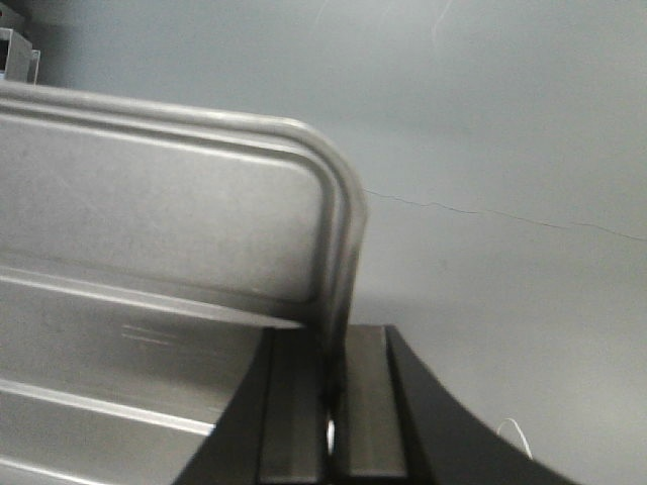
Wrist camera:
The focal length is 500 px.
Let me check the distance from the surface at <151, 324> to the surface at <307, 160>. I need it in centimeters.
about 6.3 centimeters

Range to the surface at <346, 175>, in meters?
about 0.109 meters

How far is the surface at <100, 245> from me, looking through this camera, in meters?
about 0.125 meters

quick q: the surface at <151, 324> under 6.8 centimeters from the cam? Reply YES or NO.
NO

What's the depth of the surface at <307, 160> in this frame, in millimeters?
about 109 millimeters

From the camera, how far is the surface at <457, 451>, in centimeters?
about 7.0 centimeters

